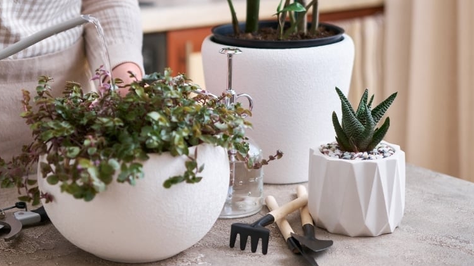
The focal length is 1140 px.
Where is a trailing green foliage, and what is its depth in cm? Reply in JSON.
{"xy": [117, 133], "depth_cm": 113.9}
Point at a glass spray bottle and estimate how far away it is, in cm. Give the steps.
Pixel: (238, 166)
Edges: (233, 47), (246, 215)
Size in the image = sqrt((246 - 233)**2 + (215 - 47)**2) = 169 px
True size ~ 19.4 cm
Depth = focal length * true size / size in the image = 1140 * 19.4 / 169 = 130.9 cm
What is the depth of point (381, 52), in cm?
280.2
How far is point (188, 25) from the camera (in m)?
2.54
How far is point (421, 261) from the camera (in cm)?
117.3
